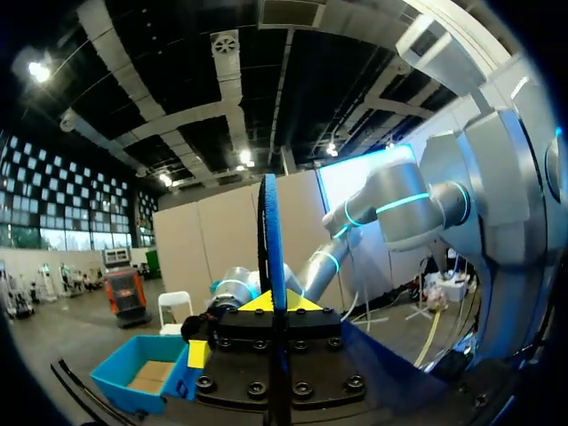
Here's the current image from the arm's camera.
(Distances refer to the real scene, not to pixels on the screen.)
Question: Checking: how far is the point at (240, 221) from the point at (190, 274)?
Answer: About 0.94 metres.

Question: Estimate depth: the point at (240, 221).
Answer: About 2.19 metres.

Question: Can you tell if the point at (423, 276) is more than 0.95 metres away from the camera? Return a boolean.
Answer: True

Question: Checking: how far is the point at (180, 240) from my camera right now?
Answer: About 2.15 metres.

